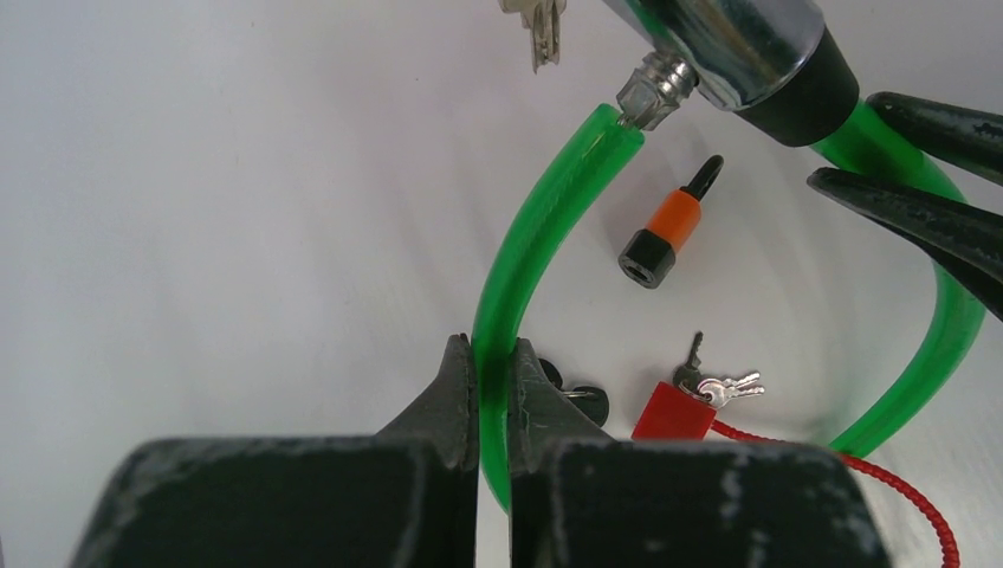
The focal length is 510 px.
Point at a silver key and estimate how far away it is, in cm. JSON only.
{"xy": [722, 389], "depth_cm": 26.1}
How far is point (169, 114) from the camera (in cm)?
39.4
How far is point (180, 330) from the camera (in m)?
0.369
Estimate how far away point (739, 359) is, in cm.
26.2
